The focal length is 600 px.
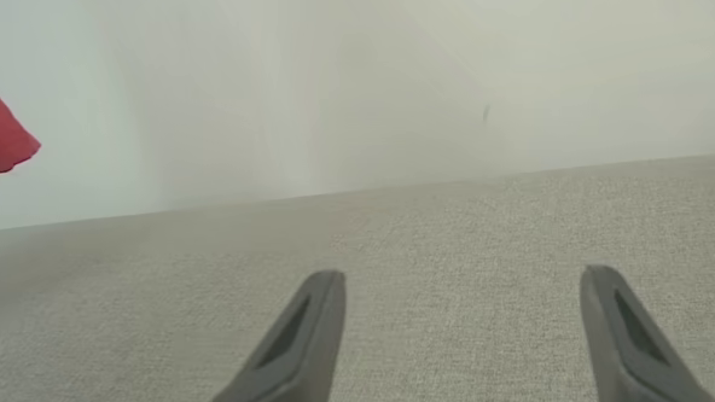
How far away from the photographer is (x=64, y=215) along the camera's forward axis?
77.8 centimetres

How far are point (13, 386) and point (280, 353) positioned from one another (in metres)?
0.282

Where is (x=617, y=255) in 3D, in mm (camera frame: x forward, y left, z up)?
(267, -125, -25)

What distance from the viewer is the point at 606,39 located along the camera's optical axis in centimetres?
48.7

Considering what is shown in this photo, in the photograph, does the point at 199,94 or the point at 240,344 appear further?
the point at 199,94

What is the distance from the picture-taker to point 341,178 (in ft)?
2.073

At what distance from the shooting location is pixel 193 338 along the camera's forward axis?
0.306 m

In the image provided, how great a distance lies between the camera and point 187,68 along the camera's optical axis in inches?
25.15

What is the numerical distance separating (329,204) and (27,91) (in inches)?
17.62

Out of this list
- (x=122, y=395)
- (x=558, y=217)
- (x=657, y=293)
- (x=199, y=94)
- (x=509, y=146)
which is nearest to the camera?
(x=657, y=293)

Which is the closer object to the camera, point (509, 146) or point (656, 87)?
point (656, 87)

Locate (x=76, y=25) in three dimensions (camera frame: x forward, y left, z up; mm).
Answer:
(661, 270, 170)

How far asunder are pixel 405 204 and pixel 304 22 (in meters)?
0.254

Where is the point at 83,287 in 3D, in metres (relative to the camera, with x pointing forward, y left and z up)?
(0.403, 0.168, -0.055)

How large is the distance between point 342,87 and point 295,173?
0.110 meters

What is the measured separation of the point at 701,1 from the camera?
0.449 meters

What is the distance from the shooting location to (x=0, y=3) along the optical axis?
26.85 inches

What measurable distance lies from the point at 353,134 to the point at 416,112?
70 millimetres

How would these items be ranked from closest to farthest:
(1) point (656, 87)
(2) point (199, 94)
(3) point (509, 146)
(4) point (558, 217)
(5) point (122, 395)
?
(5) point (122, 395) < (4) point (558, 217) < (1) point (656, 87) < (3) point (509, 146) < (2) point (199, 94)

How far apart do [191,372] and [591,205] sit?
0.228 metres

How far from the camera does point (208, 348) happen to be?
296mm

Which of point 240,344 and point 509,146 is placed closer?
point 240,344

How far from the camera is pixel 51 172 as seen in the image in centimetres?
75.6
